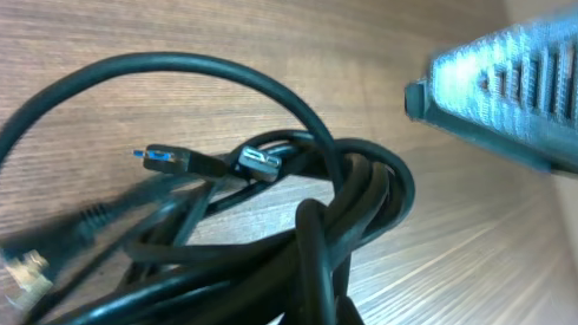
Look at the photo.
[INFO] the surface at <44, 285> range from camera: 0.199 m.
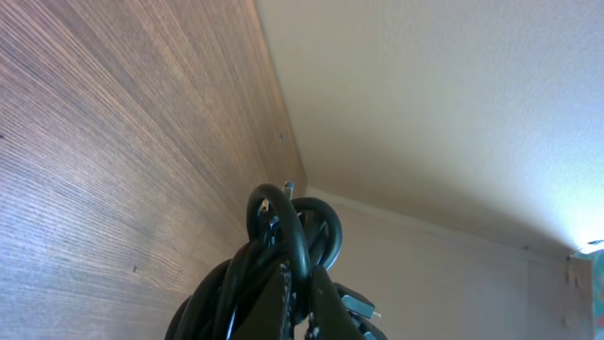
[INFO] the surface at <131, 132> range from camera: 0.289 m.
